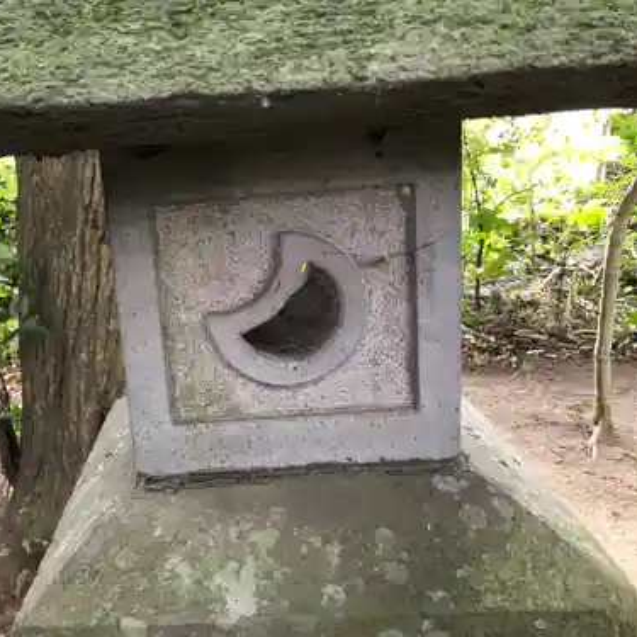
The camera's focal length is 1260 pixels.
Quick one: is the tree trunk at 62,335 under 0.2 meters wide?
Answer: Nope.
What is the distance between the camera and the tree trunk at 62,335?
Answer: Roughly 3.699 meters.
